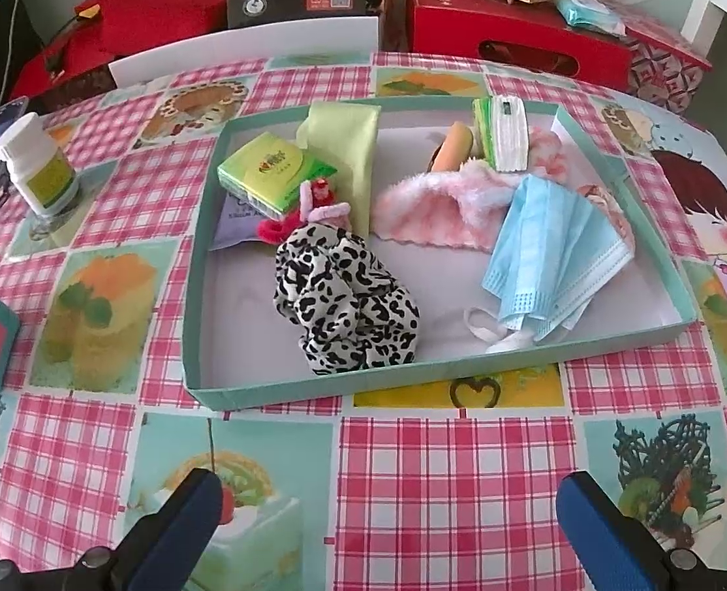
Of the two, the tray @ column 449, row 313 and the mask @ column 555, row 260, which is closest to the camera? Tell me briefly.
Looks like the mask.
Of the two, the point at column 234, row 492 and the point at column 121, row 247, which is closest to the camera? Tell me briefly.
Looks like the point at column 234, row 492.
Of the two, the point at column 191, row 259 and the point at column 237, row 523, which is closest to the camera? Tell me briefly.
Looks like the point at column 237, row 523.
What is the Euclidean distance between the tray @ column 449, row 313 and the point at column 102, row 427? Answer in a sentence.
I'd say 21.6 cm.
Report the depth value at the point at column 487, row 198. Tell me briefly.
Estimated at 21.4 cm.
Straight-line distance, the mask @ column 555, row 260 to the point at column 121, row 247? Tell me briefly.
roughly 29.4 cm
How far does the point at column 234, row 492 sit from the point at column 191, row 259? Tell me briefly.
~12.8 cm
